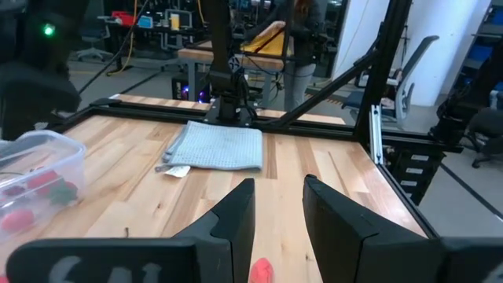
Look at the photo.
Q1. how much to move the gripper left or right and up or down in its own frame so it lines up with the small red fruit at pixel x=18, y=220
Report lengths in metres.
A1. 0.310 metres to the left, 0.144 metres down

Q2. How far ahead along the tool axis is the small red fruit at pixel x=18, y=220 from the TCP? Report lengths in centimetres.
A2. 17.1 centimetres

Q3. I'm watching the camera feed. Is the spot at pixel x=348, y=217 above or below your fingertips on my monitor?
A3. below

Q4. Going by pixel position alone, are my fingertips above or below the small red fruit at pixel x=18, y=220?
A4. above

